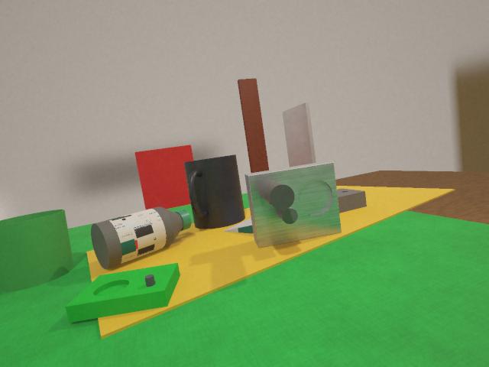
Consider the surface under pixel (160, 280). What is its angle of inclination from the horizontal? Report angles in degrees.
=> 0
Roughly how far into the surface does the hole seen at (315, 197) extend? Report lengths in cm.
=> 0.4
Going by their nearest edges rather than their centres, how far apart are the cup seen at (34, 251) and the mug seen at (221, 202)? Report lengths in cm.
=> 16.4
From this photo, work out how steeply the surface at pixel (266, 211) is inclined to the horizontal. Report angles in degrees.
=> 90
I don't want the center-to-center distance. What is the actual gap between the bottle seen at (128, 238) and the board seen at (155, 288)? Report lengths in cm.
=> 4.0
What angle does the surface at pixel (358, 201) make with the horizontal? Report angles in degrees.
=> 90
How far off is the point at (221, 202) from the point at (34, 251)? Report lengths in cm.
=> 24.9
